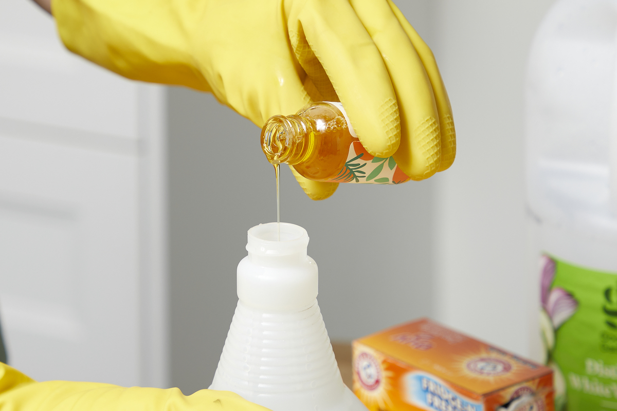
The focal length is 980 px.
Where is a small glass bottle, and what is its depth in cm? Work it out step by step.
Location: (325, 147)
Edges: (265, 125), (409, 179)
Apparent span = √((409 - 265)² + (179 - 125)²) = 154 px
Actual span ≈ 7.6 cm
Depth = focal length × actual span / apparent span = 980 × 7.6 / 154 = 48.4 cm
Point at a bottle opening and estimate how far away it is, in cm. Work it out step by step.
Location: (272, 243)
Edges: (248, 240), (308, 238)
Apparent span = √((308 - 248)² + (240 - 238)²) = 60 px
Actual span ≈ 2.6 cm
Depth = focal length × actual span / apparent span = 980 × 2.6 / 60 = 42.5 cm
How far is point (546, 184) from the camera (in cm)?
62.6
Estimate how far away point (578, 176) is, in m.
0.604
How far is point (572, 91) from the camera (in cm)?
59.5
